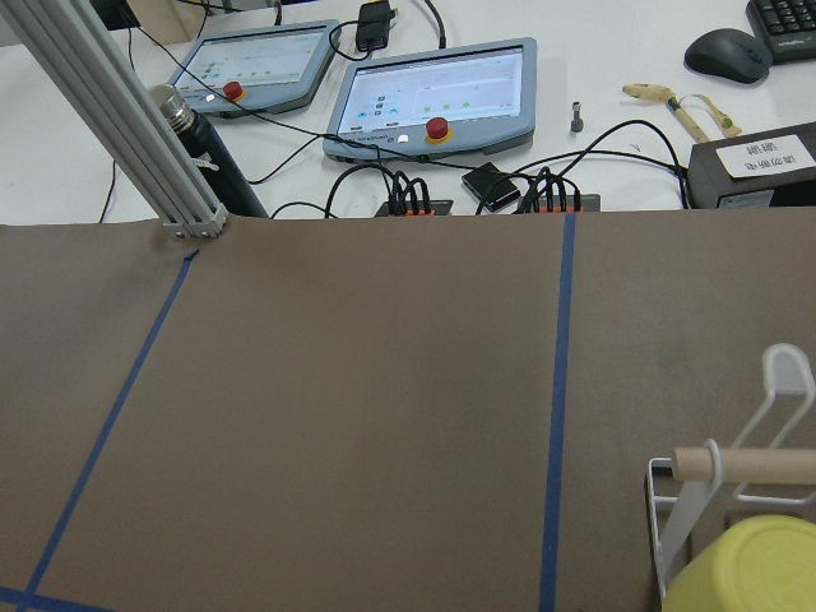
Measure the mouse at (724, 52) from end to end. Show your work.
Real size ≈ 10.0 cm
Edges: (691, 44), (770, 64)
Size in the image = sqrt((770 - 691)^2 + (64 - 44)^2) = 81 px
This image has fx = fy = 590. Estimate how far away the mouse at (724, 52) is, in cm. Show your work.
Distance from the camera = focal length * real size / size in the image = 590 * 10.0 / 81 = 72.8 cm
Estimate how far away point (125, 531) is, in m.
0.473
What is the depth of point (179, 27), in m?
1.161
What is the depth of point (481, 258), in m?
0.554
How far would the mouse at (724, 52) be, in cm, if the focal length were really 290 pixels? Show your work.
Distance from the camera = focal length * real size / size in the image = 290 * 10.0 / 81 = 35.8 cm
